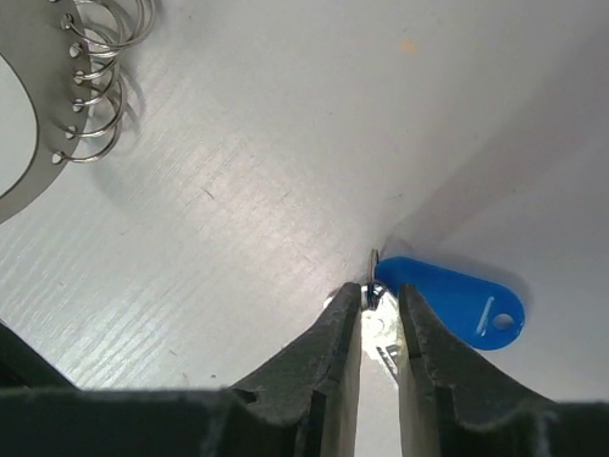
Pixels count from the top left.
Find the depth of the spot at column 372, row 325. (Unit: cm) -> 16.1
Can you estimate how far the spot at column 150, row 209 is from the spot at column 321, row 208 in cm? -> 5.4
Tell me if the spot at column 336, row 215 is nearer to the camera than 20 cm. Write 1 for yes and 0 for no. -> 1
